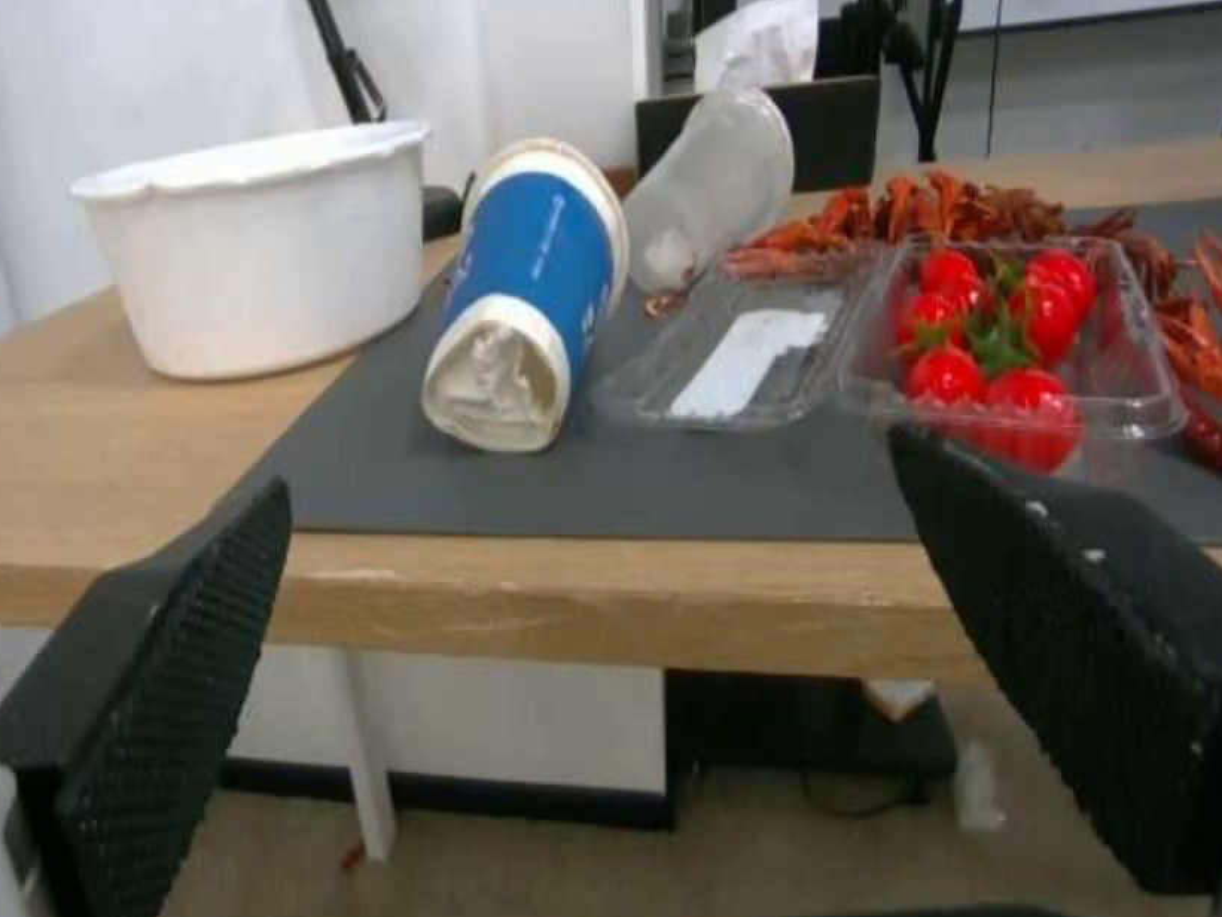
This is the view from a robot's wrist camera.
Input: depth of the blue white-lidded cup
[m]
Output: 0.321
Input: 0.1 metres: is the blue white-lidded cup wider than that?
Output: no
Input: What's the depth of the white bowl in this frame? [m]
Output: 0.410
